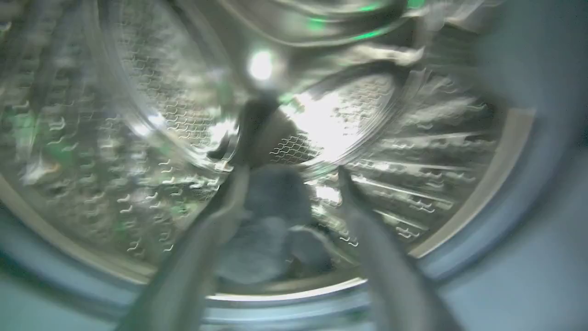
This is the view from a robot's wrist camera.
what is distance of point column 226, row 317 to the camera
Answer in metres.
0.218
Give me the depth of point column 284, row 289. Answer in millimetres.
243
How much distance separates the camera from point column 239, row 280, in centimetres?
25.3
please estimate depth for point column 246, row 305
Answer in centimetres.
22.8
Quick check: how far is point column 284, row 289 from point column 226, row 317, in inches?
2.5
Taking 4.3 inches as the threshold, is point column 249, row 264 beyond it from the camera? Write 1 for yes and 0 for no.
1
